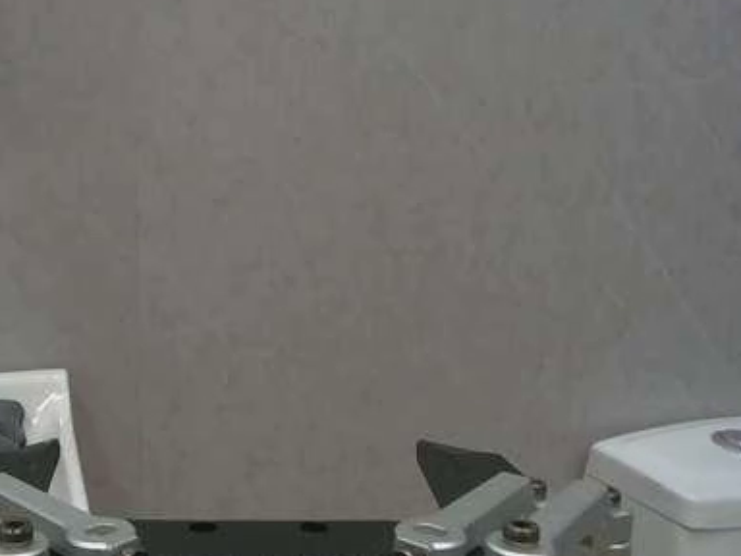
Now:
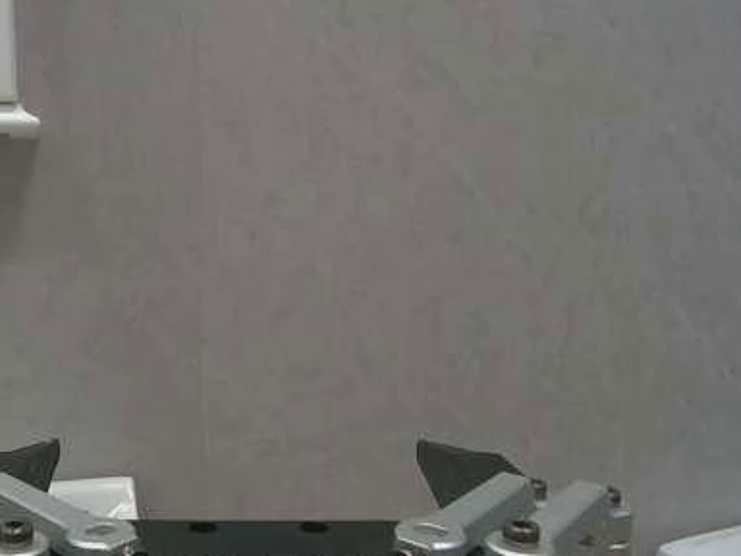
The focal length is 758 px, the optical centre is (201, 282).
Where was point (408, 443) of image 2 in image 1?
[350, 339]
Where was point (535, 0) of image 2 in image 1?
out of view
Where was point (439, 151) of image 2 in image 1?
[386, 37]
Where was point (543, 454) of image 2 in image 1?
[484, 349]
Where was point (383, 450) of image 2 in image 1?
[324, 347]
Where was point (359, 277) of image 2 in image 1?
[303, 167]
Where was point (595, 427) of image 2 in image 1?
[536, 327]
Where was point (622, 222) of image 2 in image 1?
[570, 118]
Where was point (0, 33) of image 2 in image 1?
out of view
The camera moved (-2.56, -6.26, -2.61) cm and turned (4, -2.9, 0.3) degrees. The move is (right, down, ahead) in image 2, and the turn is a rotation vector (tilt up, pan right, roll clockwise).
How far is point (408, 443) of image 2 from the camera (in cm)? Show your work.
Same point in image 1: (350, 339)
Lens distortion: small
Corrected for the turn = (350, 339) rotated by (-4, 2.9, -0.3) degrees = (392, 393)
Parallax in y = 393 − 443 = -50 px
Pixels from centre = 393 − 282 = 111 px
Depth = (focal length × move down − pixels from centre × move ahead) ÷ parallax = (758 × (-6.26) − 111 × (-2.61)) ÷ (-50) = (-4745.08 − (-289.71)) ÷ (-50) = -4455.37 ÷ (-50) = 89.1 cm
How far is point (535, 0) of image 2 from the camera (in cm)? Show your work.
Same point in image 1: out of view, so can't triangulate
Estimated depth ≈ 84.5 cm
